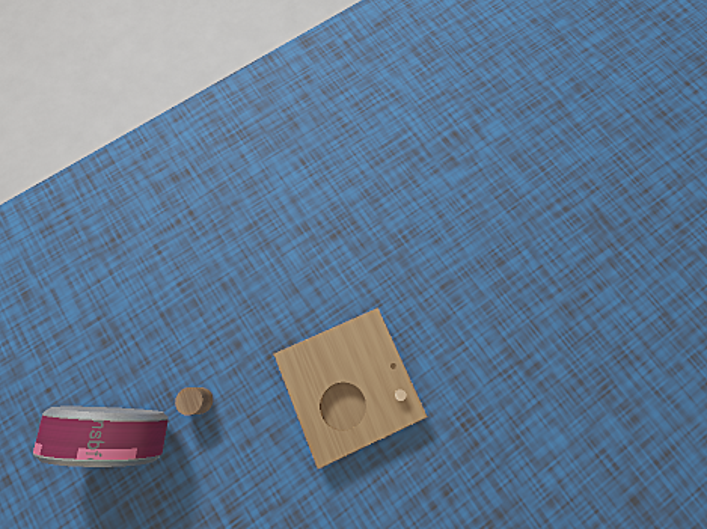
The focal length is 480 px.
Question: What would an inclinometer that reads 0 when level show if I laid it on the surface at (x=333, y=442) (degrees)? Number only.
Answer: 0

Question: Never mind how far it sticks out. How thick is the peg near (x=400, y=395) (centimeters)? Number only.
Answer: 0.9

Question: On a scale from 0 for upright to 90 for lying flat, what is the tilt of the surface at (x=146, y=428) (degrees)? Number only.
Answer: 23

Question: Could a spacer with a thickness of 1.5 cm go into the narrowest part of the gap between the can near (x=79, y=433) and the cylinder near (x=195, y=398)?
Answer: Nope.

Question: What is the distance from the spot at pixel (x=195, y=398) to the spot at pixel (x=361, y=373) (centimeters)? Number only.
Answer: 13.4

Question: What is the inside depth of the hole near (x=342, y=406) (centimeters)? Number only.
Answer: 1.2

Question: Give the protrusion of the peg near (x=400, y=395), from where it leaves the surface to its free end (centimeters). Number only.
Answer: 1.0

